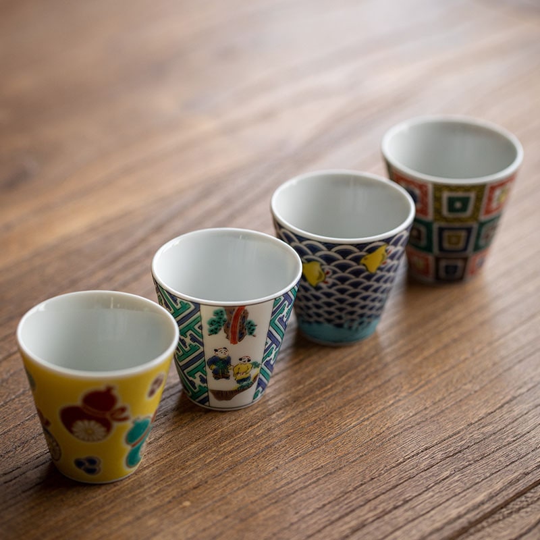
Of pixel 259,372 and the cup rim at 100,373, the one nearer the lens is the cup rim at 100,373.
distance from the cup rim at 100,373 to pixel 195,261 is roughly 0.11m
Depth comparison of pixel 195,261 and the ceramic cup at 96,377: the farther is pixel 195,261.
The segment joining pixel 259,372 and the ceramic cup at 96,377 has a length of 0.10m.
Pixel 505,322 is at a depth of 0.59m.
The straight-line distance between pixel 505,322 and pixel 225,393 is 0.16m.
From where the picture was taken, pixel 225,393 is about 0.52m away.
